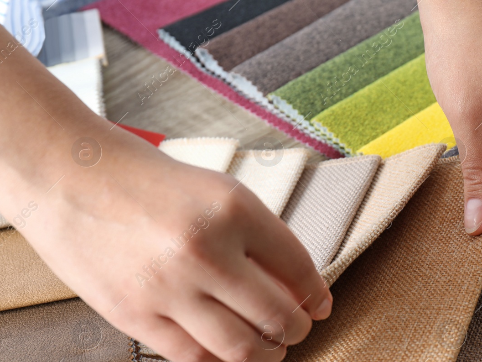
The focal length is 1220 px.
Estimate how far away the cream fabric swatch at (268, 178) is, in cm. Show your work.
Edge pixels: (305, 148), (273, 213)
Physical size ≈ 3.2 cm
Size in pixels = sqrt((305 - 273)^2 + (213 - 148)^2) = 72 px
Depth = focal length * physical size / size in pixels = 1220 * 3.2 / 72 = 54.2 cm
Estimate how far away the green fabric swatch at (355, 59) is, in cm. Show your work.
Edge pixels: (272, 99), (418, 15)
Physical size ≈ 8.3 cm
Size in pixels = sqrt((418 - 272)^2 + (99 - 15)^2) = 168 px
Depth = focal length * physical size / size in pixels = 1220 * 8.3 / 168 = 60.3 cm
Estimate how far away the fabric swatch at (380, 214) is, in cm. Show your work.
Edge pixels: (432, 143), (324, 281)
Physical size ≈ 7.0 cm
Size in pixels = sqrt((432 - 324)^2 + (281 - 143)^2) = 175 px
Depth = focal length * physical size / size in pixels = 1220 * 7.0 / 175 = 48.8 cm
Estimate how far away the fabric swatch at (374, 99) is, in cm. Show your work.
Edge pixels: (311, 121), (423, 55)
Physical size ≈ 6.1 cm
Size in pixels = sqrt((423 - 311)^2 + (121 - 55)^2) = 130 px
Depth = focal length * physical size / size in pixels = 1220 * 6.1 / 130 = 57.2 cm
